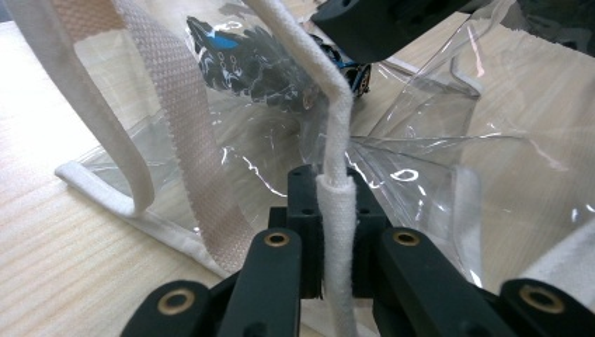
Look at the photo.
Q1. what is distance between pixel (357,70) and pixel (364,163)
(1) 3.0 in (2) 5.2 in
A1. 1

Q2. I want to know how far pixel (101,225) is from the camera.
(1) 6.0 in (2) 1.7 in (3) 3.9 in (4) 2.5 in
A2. 1

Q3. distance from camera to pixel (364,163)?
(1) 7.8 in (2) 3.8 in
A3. 1

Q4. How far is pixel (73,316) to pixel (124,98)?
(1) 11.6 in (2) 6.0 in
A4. 2

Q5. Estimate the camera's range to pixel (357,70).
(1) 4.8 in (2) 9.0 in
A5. 2

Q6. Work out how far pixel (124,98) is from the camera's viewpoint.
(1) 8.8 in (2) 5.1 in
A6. 1

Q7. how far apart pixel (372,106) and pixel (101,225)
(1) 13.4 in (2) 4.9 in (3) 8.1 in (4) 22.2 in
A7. 3

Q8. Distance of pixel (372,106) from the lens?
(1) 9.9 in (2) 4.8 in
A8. 1

